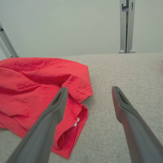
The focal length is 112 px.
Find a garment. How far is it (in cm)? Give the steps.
Pixel: (15, 88)
Endpoints: (4, 128), (31, 57)
Size in the image = sqrt((31 - 4)^2 + (128 - 57)^2) = 76 px
True size: about 17.3 cm
Distance = focal length * true size / size in the image = 112 * 17.3 / 76 = 25.5 cm
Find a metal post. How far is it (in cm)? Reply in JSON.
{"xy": [126, 26], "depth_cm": 67.5}
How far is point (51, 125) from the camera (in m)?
0.072
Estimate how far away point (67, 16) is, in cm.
73.1
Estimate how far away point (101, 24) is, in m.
0.701
